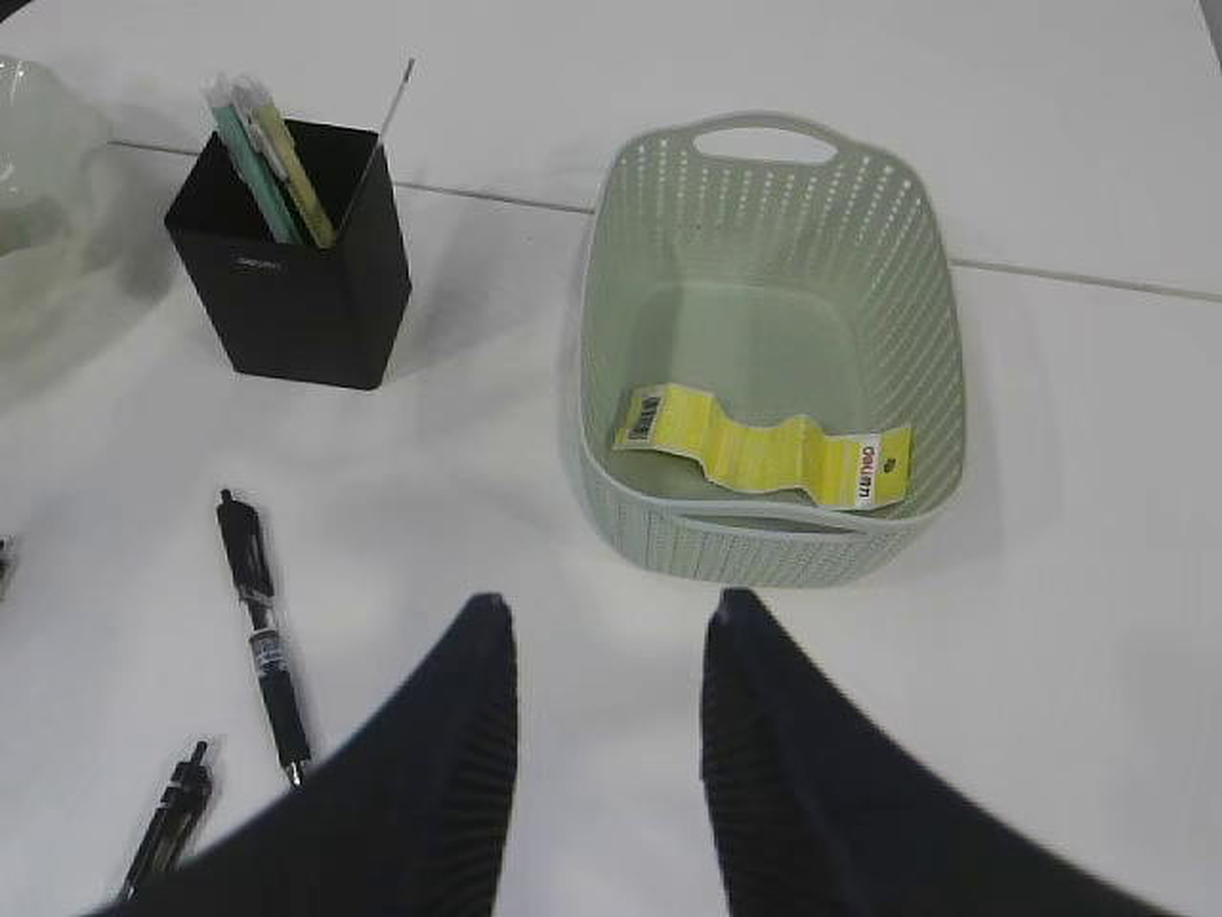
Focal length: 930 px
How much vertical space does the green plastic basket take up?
9.0 centimetres.
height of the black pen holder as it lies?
10.2 centimetres.
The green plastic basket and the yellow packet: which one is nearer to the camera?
The yellow packet.
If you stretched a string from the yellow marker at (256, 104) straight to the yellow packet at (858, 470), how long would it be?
31.3 centimetres.
